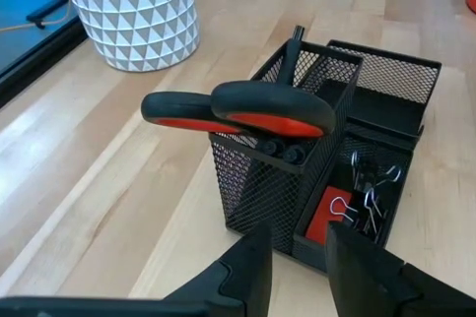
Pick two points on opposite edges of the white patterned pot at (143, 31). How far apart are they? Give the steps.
Physical size ≈ 12.1 cm
Edge pixels: (89, 35), (198, 35)
Apparent size = 198 - 89 = 109 px
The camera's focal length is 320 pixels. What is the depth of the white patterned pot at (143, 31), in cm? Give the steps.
Distance = focal length × physical size / apparent size = 320 × 12.1 / 109 = 35.5 cm
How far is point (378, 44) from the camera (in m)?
0.403
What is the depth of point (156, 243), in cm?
23.4
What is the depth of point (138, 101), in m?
0.339
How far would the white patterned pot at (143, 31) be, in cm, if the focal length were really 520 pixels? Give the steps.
Distance = focal length × physical size / apparent size = 520 × 12.1 / 109 = 57.7 cm
